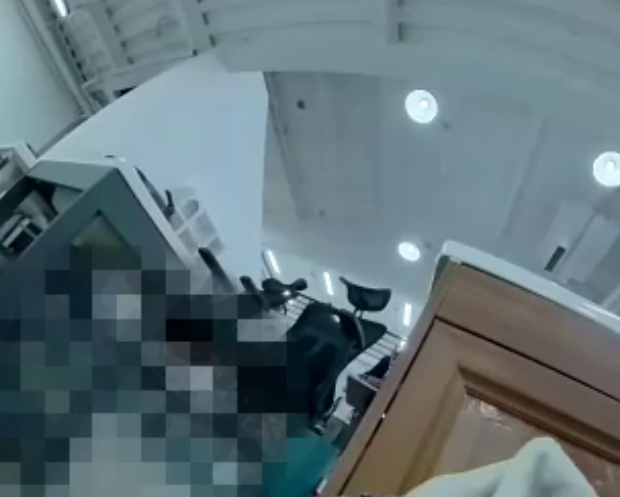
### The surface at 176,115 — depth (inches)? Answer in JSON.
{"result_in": 131.8}

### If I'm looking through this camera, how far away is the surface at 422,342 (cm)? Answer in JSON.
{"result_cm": 25.0}

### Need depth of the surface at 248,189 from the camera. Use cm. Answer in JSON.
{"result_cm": 500.8}

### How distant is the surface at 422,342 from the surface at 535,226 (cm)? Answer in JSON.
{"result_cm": 683.0}

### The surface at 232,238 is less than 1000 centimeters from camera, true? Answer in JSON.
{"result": true}

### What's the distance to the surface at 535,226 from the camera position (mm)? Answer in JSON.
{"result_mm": 5439}

